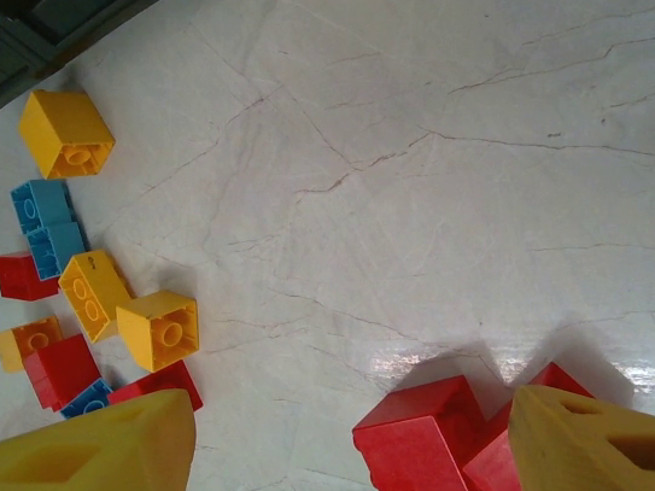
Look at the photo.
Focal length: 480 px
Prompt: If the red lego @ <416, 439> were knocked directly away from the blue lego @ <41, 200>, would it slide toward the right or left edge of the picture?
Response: right

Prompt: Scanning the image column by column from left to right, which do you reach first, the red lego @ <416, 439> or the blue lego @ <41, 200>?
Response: the blue lego

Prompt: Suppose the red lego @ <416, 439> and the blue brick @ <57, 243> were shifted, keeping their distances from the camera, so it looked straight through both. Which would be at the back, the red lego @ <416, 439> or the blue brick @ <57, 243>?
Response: the blue brick

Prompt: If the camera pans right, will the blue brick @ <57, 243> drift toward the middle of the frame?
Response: no

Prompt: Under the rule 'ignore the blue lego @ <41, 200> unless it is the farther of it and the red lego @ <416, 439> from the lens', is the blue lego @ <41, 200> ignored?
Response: no

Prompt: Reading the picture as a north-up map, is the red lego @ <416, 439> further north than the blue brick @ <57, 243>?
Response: no

